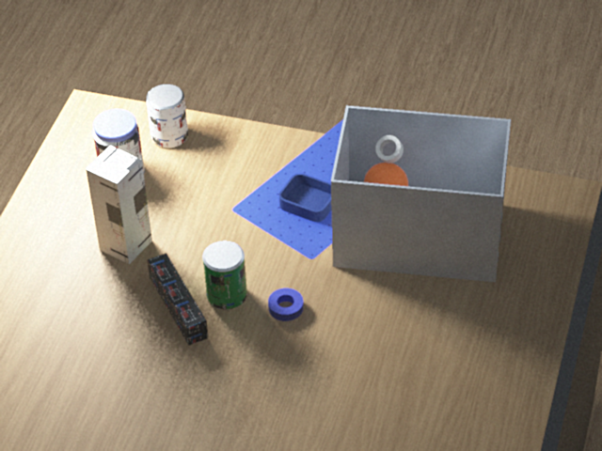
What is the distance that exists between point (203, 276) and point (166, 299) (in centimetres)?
10.3

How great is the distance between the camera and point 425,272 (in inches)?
117.73

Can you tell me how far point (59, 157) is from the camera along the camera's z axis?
324.6cm

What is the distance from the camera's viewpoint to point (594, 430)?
3.589m

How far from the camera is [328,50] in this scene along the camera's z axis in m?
4.520

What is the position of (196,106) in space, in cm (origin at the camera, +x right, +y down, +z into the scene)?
(-28.0, -31.8, 437.2)

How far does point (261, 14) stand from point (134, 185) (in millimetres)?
1787

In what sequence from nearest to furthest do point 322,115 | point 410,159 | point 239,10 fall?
1. point 410,159
2. point 322,115
3. point 239,10

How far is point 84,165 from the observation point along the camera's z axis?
3227 mm

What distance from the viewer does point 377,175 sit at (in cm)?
296.4

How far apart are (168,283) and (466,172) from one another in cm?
59.7

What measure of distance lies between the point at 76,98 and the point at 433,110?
1262 millimetres

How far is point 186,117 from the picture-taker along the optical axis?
10.653 ft

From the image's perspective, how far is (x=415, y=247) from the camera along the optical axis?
2.948 meters

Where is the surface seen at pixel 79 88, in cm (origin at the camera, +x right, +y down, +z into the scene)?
(-60.0, -37.1, 443.6)

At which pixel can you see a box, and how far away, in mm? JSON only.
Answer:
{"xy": [178, 299], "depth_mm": 2908}

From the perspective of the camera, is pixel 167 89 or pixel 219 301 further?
pixel 167 89

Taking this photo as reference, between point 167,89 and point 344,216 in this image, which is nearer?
point 344,216
